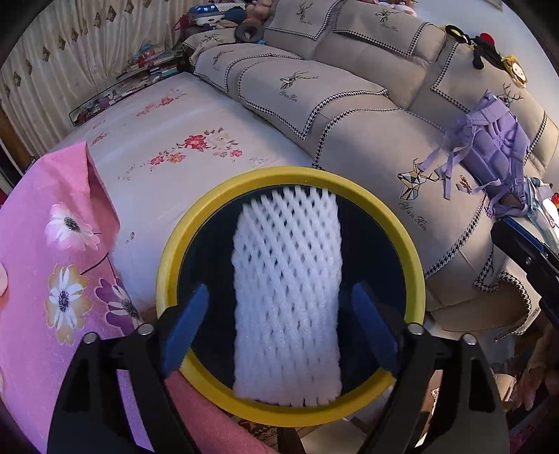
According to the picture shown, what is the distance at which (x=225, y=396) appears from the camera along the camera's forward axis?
11.6cm

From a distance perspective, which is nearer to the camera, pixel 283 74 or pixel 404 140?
pixel 404 140

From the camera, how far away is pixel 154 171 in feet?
2.816

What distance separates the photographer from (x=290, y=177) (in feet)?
0.716

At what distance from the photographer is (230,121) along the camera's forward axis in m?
1.060

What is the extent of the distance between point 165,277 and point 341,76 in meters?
1.141

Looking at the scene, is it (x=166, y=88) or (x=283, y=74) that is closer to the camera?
(x=283, y=74)

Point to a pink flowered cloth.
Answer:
[52,262]

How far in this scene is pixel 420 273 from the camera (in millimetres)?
166

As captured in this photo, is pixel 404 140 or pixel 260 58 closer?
pixel 404 140

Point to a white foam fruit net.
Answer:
(287, 297)

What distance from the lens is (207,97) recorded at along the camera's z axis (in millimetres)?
1229

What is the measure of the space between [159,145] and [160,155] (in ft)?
0.310

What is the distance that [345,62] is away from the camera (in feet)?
3.123

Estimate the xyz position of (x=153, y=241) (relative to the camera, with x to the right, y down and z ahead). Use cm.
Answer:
(-44.7, 3.9, 68.1)

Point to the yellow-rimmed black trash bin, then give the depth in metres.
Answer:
(290, 175), 0.217 metres

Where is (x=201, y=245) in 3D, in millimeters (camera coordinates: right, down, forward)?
(-73, 15, 196)

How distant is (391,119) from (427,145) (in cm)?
18.5

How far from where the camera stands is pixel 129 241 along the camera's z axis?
673 mm

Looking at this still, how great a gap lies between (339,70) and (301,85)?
0.408 metres
